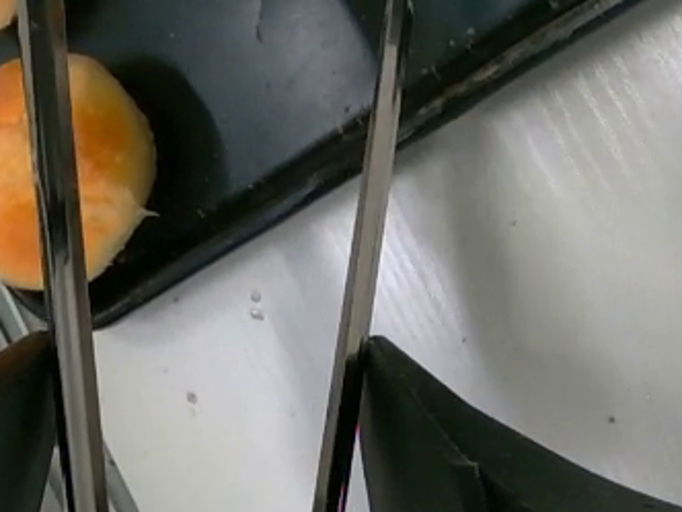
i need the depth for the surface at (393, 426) Its depth is about 11.5 centimeters.
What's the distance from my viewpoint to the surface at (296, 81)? I'd estimate 20.7 centimeters.
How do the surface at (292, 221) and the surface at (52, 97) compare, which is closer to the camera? The surface at (52, 97) is nearer the lens.
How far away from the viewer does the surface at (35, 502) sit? I'd say 12.5 centimeters.
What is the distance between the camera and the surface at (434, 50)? Depth: 18.8 centimeters.
